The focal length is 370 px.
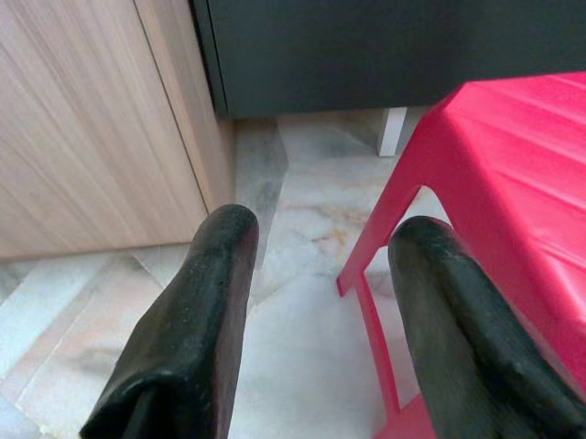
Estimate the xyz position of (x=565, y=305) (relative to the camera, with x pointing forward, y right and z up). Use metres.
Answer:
(0.201, 0.148, -0.048)

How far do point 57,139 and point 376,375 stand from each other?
574 millimetres

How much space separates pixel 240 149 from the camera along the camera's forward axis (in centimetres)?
93.0

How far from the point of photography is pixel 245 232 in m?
0.09

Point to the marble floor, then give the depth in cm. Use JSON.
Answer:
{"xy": [302, 230], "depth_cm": 78.4}

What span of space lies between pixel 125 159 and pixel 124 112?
0.267 ft

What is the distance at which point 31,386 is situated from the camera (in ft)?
2.00

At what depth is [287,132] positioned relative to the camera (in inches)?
37.84

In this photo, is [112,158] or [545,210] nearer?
[545,210]

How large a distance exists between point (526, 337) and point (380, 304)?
644mm

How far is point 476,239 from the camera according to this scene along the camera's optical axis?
0.875 feet

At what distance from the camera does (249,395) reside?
1.944ft

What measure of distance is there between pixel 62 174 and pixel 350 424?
55.3 centimetres

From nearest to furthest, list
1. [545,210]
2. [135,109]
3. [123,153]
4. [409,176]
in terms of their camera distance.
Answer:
[545,210], [409,176], [135,109], [123,153]

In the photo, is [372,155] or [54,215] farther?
[372,155]

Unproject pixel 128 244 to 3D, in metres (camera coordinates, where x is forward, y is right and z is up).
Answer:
(0.657, -0.293, -0.048)

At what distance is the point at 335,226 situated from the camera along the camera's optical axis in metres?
0.79

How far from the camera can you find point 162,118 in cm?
43.9
